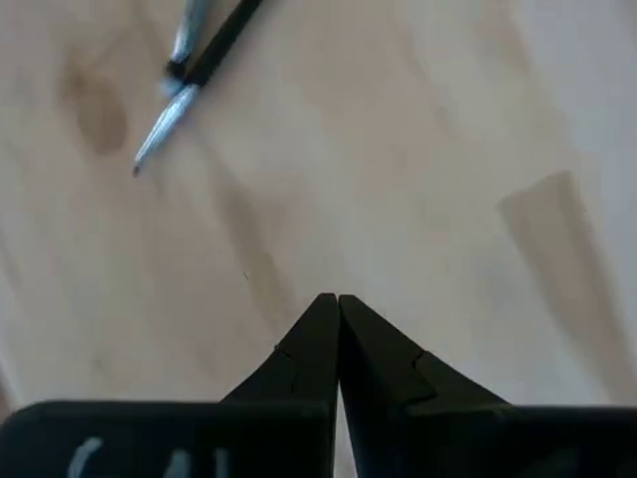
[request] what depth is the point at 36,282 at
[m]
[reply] It's about 0.143 meters away.
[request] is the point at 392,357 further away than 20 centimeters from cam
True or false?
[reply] false
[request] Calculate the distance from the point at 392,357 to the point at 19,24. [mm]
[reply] Looks like 175 millimeters.
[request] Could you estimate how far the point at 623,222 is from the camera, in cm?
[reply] That's 16.6 centimeters.
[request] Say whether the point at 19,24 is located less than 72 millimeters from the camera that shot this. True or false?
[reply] false
